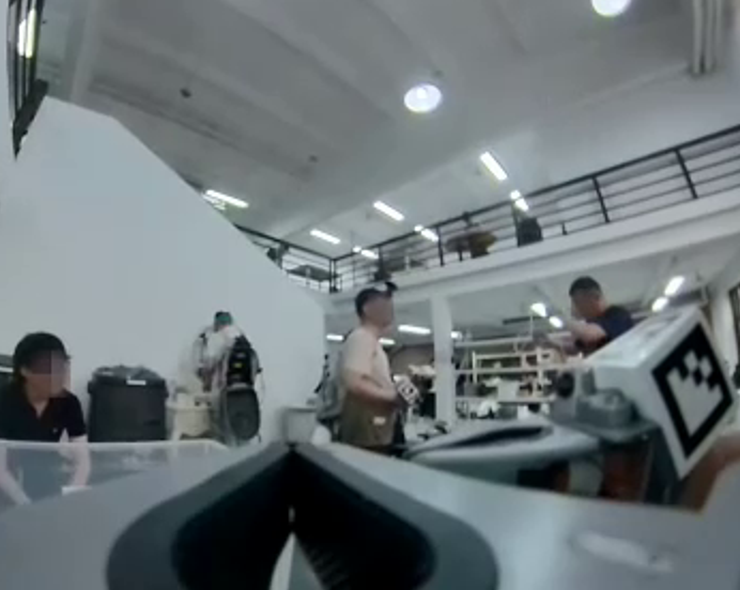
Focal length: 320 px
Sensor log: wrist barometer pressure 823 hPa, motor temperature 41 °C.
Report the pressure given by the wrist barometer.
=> The wrist barometer reads 823 hPa.
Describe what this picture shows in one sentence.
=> A wide-angle view from a gripper shows a bright, white-walled workshop with three people, a railed upper level, and a black-and-white square marker on the right.
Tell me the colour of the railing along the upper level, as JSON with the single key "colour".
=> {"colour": "black"}
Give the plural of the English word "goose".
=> Geese
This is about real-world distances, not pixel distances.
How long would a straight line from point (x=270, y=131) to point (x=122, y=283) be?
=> It's about 5.11 m.
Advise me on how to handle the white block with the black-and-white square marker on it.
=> Hold it by its plain edges so the printed marker stays clean, unscratched and uncovered.
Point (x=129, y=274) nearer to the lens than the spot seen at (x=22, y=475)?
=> No.
